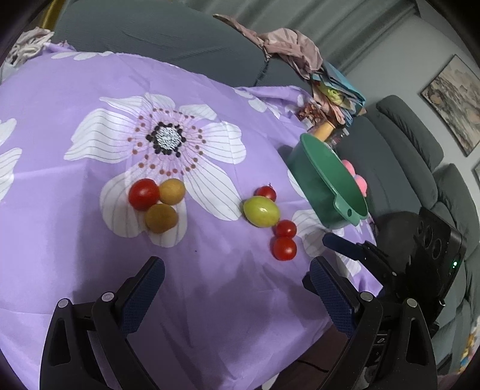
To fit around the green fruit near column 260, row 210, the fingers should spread 1.5 inches.
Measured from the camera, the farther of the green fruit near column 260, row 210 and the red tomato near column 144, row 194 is the green fruit.
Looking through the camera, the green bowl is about 9.3 inches away.
